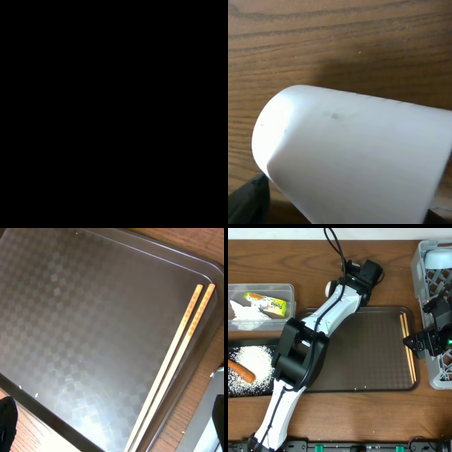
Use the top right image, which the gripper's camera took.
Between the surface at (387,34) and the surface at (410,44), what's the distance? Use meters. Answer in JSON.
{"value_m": 0.017}

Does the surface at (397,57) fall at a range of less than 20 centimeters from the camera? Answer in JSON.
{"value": true}

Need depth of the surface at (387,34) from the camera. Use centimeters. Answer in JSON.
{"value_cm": 13.7}

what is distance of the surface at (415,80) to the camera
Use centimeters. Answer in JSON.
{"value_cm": 12.9}

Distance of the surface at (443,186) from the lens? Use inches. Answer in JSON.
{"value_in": 4.7}

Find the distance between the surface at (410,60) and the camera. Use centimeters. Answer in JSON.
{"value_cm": 13.1}

